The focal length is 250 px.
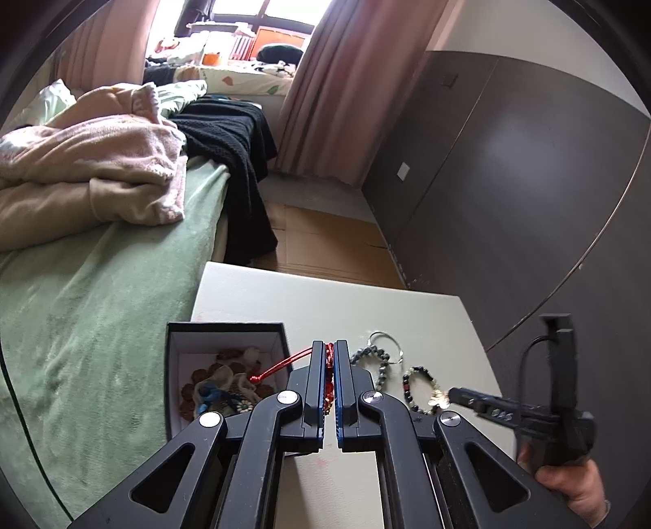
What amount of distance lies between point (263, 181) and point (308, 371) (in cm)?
149.2

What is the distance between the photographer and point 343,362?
0.09 metres

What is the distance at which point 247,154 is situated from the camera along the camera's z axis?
0.64 metres

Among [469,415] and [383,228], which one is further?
[383,228]

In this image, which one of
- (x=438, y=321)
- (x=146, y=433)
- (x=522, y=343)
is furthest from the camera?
(x=522, y=343)

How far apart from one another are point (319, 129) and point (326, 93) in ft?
0.78

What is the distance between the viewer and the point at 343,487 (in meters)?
0.17

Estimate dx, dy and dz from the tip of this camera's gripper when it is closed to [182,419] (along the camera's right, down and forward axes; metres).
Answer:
(-0.119, 0.077, 0.027)

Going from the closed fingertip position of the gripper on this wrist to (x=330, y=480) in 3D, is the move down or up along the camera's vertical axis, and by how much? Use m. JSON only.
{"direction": "down", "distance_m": 0.147}

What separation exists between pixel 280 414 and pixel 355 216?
144.5 centimetres

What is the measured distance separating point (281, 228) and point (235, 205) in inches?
19.84

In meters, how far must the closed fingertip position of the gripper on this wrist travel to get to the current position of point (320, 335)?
0.16

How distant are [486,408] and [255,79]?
5.580ft

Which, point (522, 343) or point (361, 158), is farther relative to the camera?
point (361, 158)

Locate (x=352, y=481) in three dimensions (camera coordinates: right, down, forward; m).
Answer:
(0.023, 0.188, 0.181)

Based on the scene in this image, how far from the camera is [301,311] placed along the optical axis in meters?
0.30

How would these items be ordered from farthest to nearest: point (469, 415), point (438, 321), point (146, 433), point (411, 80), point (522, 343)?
1. point (411, 80)
2. point (522, 343)
3. point (438, 321)
4. point (469, 415)
5. point (146, 433)

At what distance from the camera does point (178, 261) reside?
0.29 metres

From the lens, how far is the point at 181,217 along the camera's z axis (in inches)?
13.48

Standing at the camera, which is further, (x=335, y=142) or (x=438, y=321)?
(x=335, y=142)

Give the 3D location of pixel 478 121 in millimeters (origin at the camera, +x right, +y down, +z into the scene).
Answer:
(611, -655, 722)

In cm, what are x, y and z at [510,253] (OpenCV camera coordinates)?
(56.7, -9.2, 62.1)

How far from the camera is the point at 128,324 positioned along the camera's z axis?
205 mm

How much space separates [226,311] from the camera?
0.27 meters

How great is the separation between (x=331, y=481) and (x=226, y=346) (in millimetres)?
162

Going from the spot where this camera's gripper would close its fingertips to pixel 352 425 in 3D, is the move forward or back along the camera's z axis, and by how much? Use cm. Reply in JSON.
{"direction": "back", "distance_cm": 6.6}

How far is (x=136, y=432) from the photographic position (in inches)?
5.71
